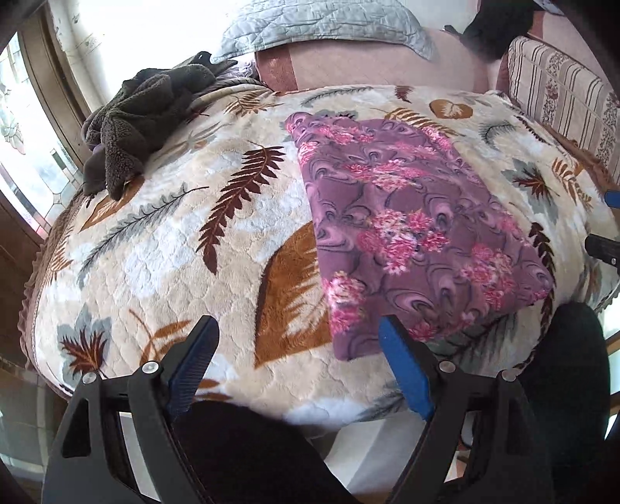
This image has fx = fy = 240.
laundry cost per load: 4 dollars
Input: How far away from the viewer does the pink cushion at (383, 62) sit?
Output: The photo places the pink cushion at (383, 62) at a depth of 0.49 meters.
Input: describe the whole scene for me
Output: A surface is covered with a cream quilted cover printed with brown and grey leaves, and a purple floral cloth is laid out on it. A dark fleecy garment is bunched up on the left, with cushions and a quilted grey item along the back. Two gripper fingers with blue pads reach in from the bottom.
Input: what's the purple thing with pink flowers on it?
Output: It's a piece of floral fabric spread out flat.
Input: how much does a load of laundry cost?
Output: 4 dollars
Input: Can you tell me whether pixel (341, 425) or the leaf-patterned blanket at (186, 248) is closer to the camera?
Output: Checking pixel (341, 425) against the leaf-patterned blanket at (186, 248), the one with less depth is pixel (341, 425).
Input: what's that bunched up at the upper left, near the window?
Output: It's a dark grey, fleecy garment or cloth.
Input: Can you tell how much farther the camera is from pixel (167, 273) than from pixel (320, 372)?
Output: The depth offset of pixel (167, 273) relative to pixel (320, 372) is 0.05 meters.
